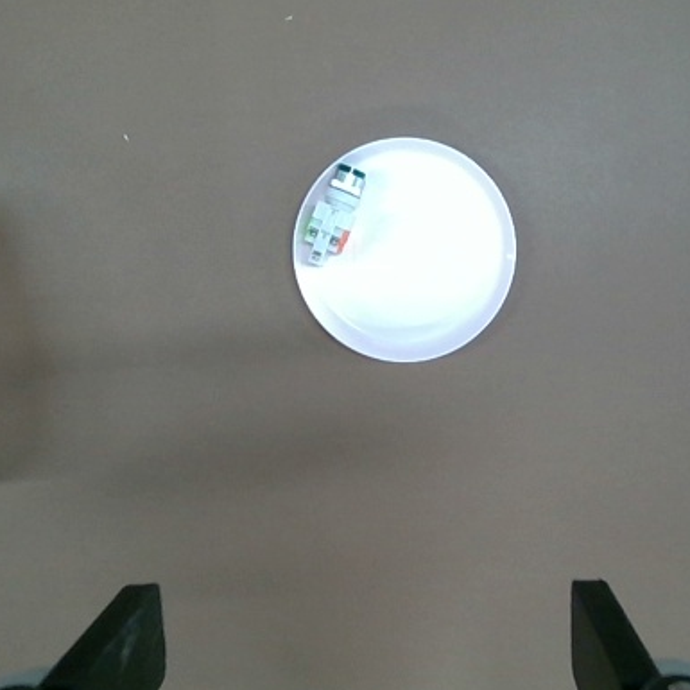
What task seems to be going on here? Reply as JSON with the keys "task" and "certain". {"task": "possibly picking up or placing a small part on a plate", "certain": false}
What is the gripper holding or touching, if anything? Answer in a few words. Nothing that can be seen.
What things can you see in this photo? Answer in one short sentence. A round white plate with a small switch-like part on it, a brown-grey surface, and two dark gripper fingers are in view.
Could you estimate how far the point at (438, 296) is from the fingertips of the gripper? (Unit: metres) 0.444
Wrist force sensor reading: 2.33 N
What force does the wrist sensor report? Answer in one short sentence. The wrist sensor reports a force of 2.33 N.
